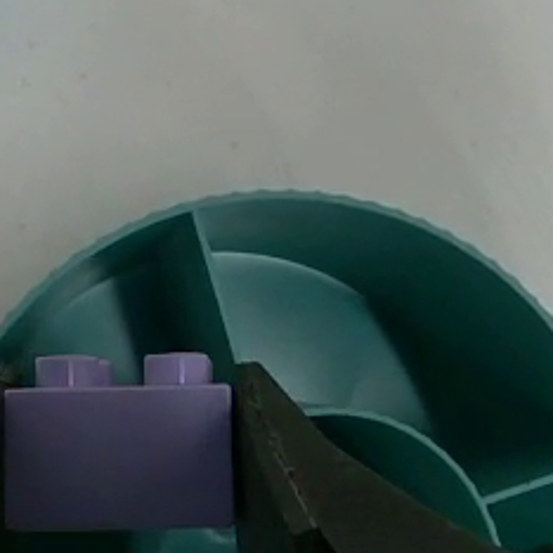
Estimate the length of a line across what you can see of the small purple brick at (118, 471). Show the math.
Physical size ~ 2.0 cm
Edges: (118, 384), (118, 530)
Apparent size = 530 - 384 = 146 px
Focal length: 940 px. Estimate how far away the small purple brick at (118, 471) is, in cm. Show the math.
Distance from the camera = focal length * physical size / apparent size = 940 * 2.0 / 146 = 12.9 cm
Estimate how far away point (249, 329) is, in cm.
26.2
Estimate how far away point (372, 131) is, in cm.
29.7
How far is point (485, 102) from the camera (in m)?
0.304
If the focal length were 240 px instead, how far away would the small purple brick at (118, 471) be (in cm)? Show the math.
Distance from the camera = focal length * physical size / apparent size = 240 * 2.0 / 146 = 3.3 cm
